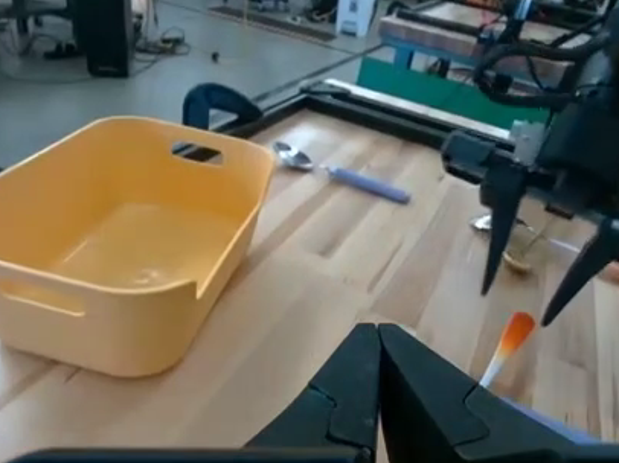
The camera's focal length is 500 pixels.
Prompt: Sideways move to line up with the orange-handled spoon at pixel (519, 328), please. [m]
Response: Roughly 0.126 metres right.

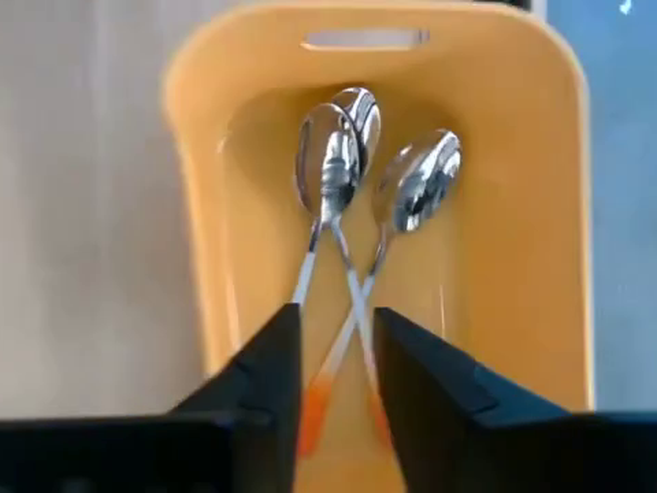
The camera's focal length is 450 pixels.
Prompt: Sideways move to line up with the orange tray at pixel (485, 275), please. [m]
Response: Roughly 0.075 metres right.

